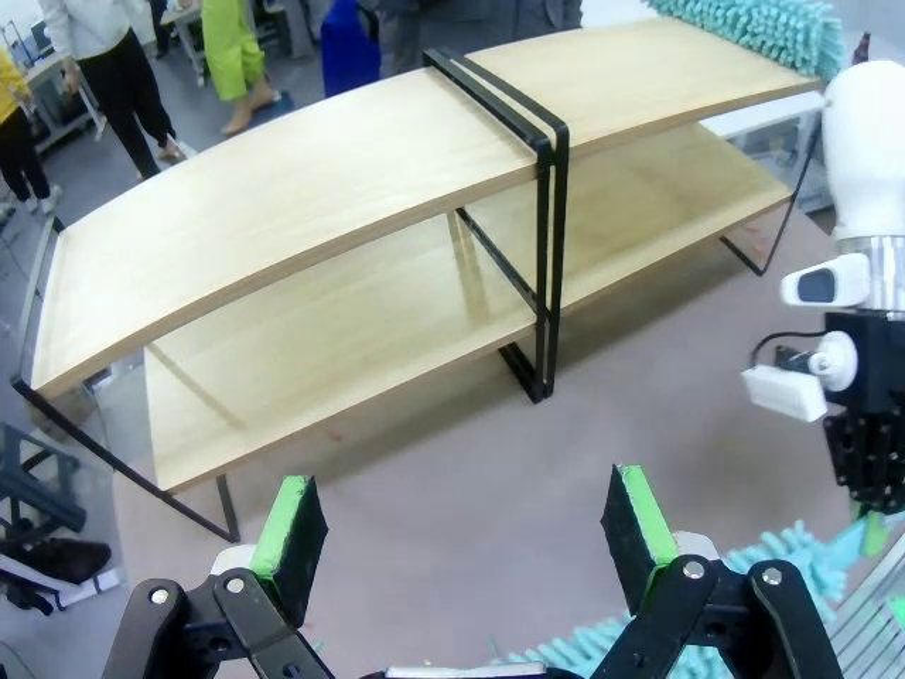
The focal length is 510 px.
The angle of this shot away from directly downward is 35°.
